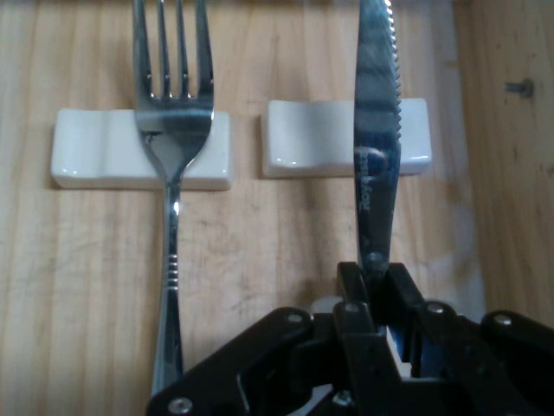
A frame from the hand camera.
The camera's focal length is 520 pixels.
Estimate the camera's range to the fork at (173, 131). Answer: 8.6 inches.
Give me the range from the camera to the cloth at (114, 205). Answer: No cloth in view.
